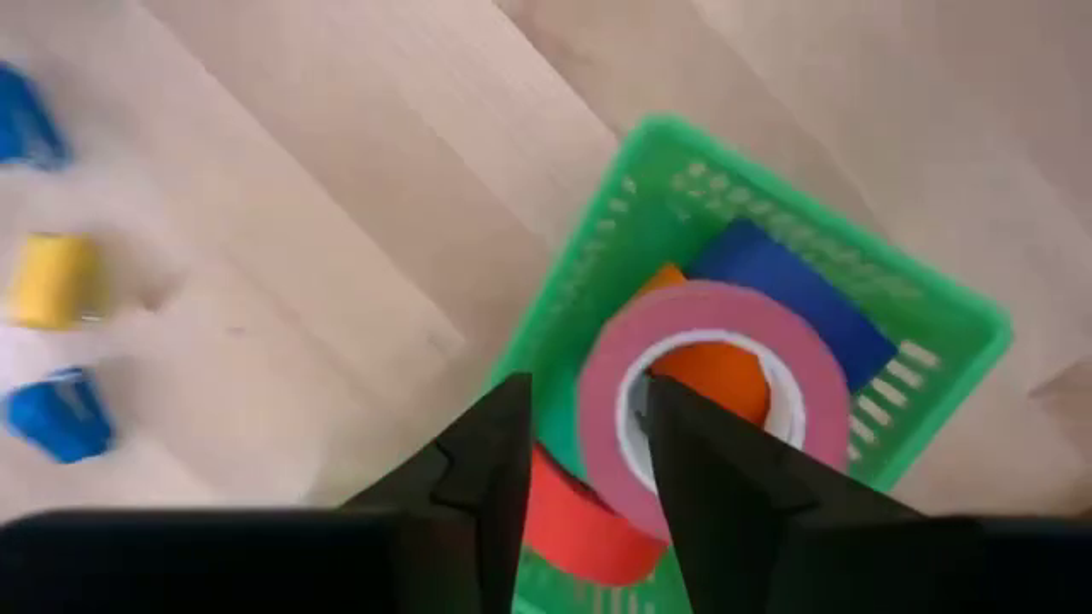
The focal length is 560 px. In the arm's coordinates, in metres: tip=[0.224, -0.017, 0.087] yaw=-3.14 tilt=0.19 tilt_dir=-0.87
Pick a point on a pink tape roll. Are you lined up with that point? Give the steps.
Pink tape roll: pixel (717, 316)
Where the gripper would land: (605, 317)
Gap right in the image: about 0.026 m
Gap up in the image: about 0.013 m
Image right, in the arm's axes = (cos(yaw), sin(yaw)) = (cos(-3.14), sin(-3.14)) = (-1.000, -0.002)
Image up, in the arm's axes = (-sin(yaw), cos(yaw)) = (0.002, -1.000)
Move = gap right * image right + gap up * image up = 0.026 * (-1.000, -0.002) + 0.013 * (0.002, -1.000) = (-0.026, -0.013) m
Target = tip + move = (0.224, -0.017) + (-0.026, -0.013) = (0.198, -0.030) m
Distance to move = sqrt((-0.026)^2 + (-0.013)^2) = 0.029 m
Lined up (within 0.02 m)? 0.029 >= 0.02, so no
